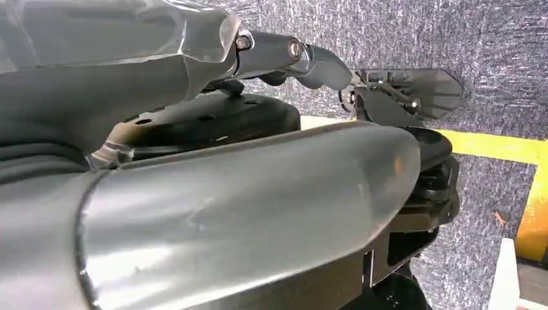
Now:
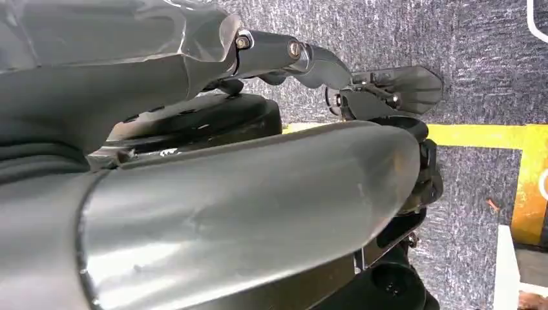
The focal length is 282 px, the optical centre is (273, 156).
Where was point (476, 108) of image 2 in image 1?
[495, 118]
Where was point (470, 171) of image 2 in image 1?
[480, 181]
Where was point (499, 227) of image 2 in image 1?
[503, 239]
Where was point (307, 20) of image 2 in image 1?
[327, 11]
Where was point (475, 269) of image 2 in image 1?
[473, 278]
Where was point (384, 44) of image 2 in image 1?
[405, 43]
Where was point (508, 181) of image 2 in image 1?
[519, 195]
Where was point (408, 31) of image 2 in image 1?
[432, 32]
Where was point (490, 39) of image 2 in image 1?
[519, 47]
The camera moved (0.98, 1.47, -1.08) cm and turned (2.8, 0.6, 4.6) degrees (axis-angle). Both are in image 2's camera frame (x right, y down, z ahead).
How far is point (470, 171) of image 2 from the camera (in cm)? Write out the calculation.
In image 1: (480, 181)
Lens distortion: small
With the camera's turn undone = (480, 181) rotated by (-2.8, -0.6, -4.6) degrees = (478, 178)
Shift in x = 478 − 470 = 8 px, too small to triangulate
Estimated depth ≈ 59.2 cm
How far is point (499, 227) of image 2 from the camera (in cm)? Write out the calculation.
In image 1: (503, 239)
Lens distortion: small
With the camera's turn undone = (503, 239) rotated by (-2.8, -0.6, -4.6) degrees = (508, 235)
Shift in x = 508 − 499 = 9 px, too small to triangulate
Estimated depth ≈ 60.6 cm
